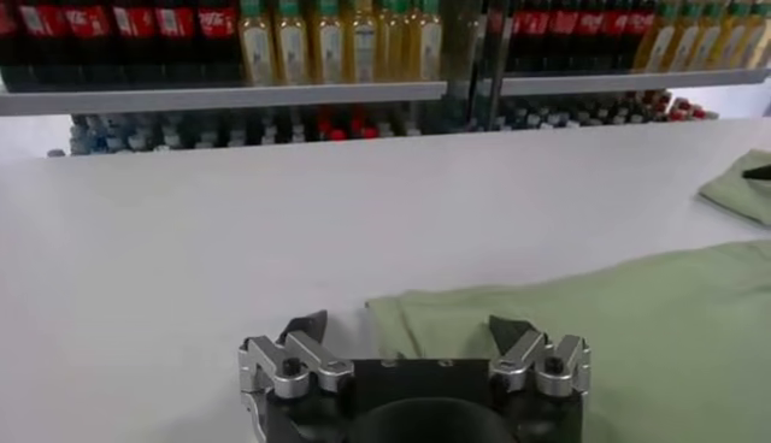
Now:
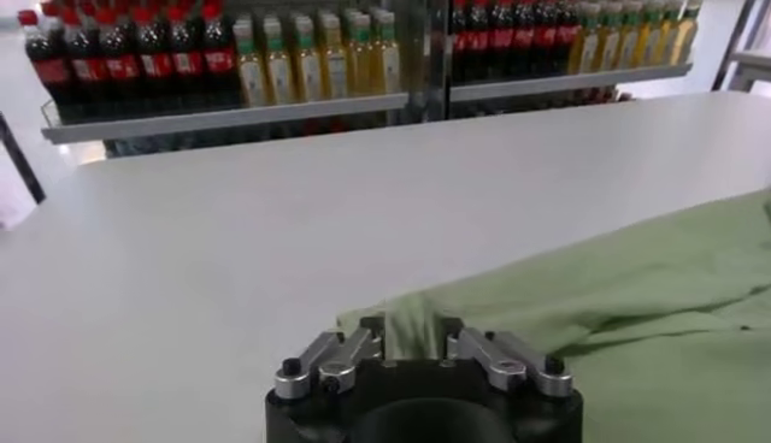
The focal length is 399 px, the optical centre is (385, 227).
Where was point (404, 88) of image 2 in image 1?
[442, 75]
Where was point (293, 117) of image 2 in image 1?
[305, 101]
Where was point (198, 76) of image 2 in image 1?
[187, 41]
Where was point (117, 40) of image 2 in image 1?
out of view
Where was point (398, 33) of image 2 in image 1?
[441, 4]
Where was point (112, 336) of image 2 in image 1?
out of view
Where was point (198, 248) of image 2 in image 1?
[151, 377]
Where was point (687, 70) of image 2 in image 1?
[765, 76]
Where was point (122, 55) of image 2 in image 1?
[88, 6]
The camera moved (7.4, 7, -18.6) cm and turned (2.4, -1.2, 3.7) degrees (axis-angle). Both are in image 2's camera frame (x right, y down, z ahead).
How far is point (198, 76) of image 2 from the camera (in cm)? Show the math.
Same point in image 1: (187, 41)
Lens distortion: small
Corrected for the turn = (187, 41) rotated by (-2.4, 1.2, -3.7) degrees = (190, 75)
Disparity in x = 190 - 198 = -8 px, too small to triangulate
Depth ≈ 94.9 cm
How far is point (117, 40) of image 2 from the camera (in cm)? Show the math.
Same point in image 1: out of view, so can't triangulate
Depth ≈ 87.3 cm
